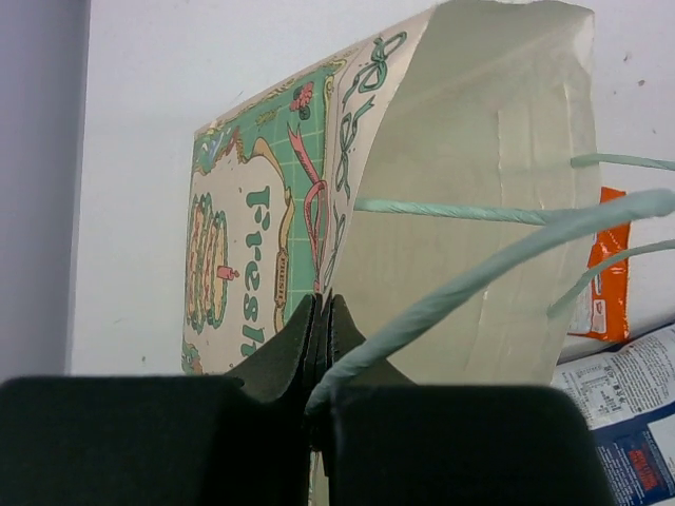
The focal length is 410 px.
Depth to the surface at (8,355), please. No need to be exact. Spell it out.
forty-one centimetres
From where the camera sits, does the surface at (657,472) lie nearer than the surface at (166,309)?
yes
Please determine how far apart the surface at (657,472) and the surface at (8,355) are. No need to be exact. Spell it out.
fifty-nine centimetres
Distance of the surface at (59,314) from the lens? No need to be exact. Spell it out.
forty-five centimetres
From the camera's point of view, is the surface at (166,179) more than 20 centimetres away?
yes
